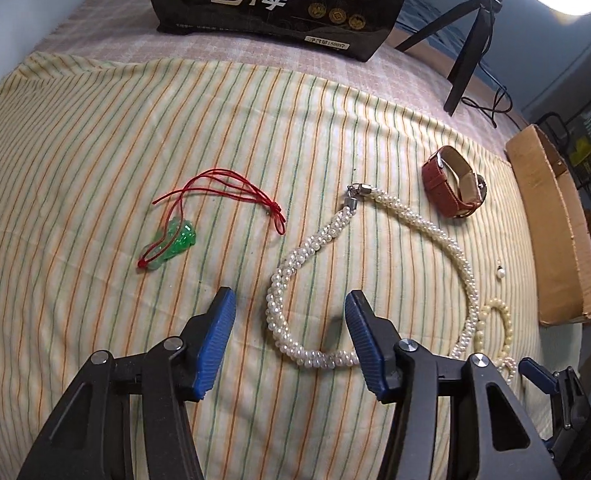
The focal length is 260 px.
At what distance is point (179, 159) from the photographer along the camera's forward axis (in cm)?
13.0

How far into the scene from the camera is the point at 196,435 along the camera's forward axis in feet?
0.298

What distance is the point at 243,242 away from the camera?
0.127m

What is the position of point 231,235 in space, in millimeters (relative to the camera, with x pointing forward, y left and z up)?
(126, 32, 2)

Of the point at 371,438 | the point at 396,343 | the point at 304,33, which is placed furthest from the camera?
the point at 304,33

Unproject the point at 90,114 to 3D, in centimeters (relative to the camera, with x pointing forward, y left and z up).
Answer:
(11.9, 14.0, 8.5)

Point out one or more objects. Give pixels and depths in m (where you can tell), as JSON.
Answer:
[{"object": "green pendant", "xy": [173, 242], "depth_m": 0.116}, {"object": "striped cloth", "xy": [77, 153], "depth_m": 0.110}, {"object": "metal clasp", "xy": [357, 194], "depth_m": 0.157}, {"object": "twisted pearl necklace", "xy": [282, 274]}, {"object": "brown-strapped watch", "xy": [455, 186]}, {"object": "cardboard box", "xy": [551, 224]}]

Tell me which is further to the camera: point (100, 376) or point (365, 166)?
point (365, 166)

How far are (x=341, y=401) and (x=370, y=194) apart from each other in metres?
0.123

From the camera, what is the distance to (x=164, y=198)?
121 millimetres

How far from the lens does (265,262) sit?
5.00 inches

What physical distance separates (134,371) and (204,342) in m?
0.027

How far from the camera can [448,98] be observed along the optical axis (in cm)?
24.6

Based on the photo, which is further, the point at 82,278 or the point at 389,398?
the point at 82,278

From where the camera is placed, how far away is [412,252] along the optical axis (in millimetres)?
155

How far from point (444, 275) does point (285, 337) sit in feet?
0.383

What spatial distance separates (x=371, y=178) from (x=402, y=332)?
9.9 centimetres

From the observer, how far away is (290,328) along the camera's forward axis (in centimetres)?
12.1
